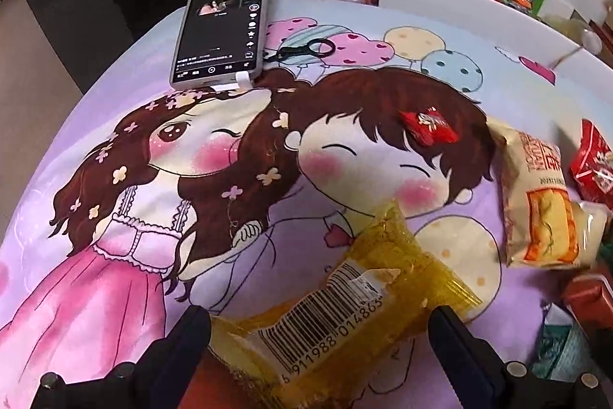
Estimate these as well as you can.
A robot computes the horizontal offset from the barcode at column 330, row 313 to the phone in image pixels, with x increasing rightward. Is that offset negative or positive?
Answer:
Negative.
If the arm must grab whichever item is horizontally nearer the left edge of the image, which does it take, the small red candy at column 426, row 127 or the barcode?
Answer:
The barcode.
Sweeping a ruler's edge bottom-to-top across the picture, which object does it meet first, the barcode or the phone?
Answer:
The barcode.
Suppose the image is rotated 180 degrees. Which of the small red candy at column 426, row 127 or the barcode would end up nearer the bottom edge?
Answer:
The small red candy.
Scanning the image from right to left, is the phone passed before the small red candy at column 426, row 127?
Answer:
No.
Suppose the photo is turned upside down. Does the small red candy at column 426, row 127 end up nearer the top than the phone?
Answer:
Yes.
